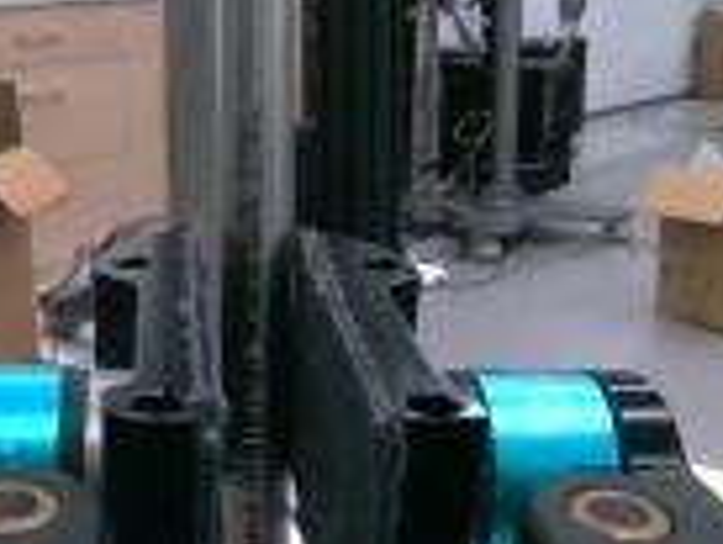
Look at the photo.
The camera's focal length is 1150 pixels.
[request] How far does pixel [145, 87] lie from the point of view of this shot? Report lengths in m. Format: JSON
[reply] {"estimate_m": 3.13}
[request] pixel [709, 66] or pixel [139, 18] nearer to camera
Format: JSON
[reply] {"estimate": "pixel [139, 18]"}
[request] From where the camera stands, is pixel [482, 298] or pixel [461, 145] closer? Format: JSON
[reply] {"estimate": "pixel [482, 298]"}
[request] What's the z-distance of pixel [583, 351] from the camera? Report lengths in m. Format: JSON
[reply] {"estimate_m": 2.71}
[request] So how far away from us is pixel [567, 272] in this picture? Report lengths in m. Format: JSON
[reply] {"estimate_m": 3.34}
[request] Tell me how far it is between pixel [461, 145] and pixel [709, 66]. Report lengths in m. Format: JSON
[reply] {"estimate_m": 1.99}
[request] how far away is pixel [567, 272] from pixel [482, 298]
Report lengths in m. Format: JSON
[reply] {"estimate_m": 0.36}
